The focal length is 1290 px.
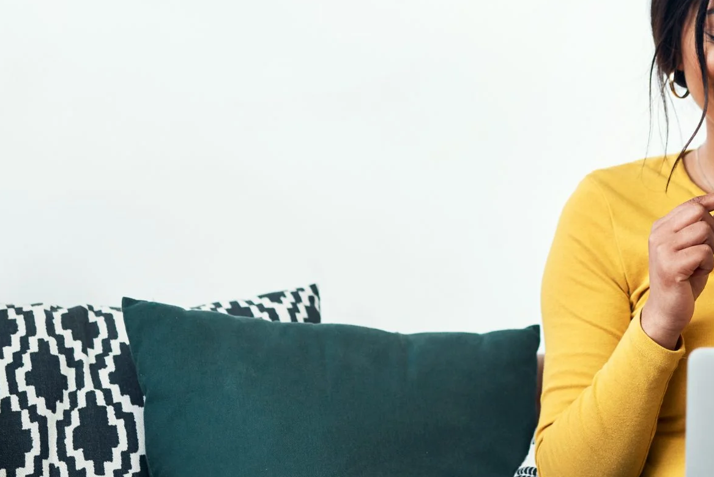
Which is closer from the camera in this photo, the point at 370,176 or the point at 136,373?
the point at 136,373

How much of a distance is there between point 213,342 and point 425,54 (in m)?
0.66

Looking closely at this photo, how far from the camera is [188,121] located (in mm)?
2067

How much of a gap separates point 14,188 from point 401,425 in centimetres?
85

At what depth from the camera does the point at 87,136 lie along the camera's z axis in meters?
2.08

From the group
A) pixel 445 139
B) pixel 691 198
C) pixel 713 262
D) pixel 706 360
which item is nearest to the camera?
pixel 706 360

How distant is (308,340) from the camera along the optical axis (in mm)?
1590

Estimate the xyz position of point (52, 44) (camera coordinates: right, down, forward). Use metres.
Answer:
(-0.47, -0.30, 2.10)

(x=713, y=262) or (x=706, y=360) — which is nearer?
(x=706, y=360)

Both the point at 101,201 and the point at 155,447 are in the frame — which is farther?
the point at 101,201

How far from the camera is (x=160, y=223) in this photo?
207cm

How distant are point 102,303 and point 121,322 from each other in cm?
37

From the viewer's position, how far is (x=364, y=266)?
2.03 m

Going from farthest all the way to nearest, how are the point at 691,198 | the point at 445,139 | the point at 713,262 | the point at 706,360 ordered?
1. the point at 445,139
2. the point at 691,198
3. the point at 713,262
4. the point at 706,360

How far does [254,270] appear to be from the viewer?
2.05m

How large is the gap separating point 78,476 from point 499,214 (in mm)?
751

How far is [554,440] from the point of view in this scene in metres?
1.42

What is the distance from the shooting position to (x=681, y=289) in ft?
4.34

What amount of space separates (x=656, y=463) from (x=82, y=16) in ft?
3.80

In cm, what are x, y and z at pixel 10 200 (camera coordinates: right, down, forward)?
(-53, -6, 209)

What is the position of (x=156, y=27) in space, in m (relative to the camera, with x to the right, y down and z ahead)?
(-0.31, -0.33, 2.08)

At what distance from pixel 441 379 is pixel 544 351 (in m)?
0.25

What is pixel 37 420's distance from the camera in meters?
1.62
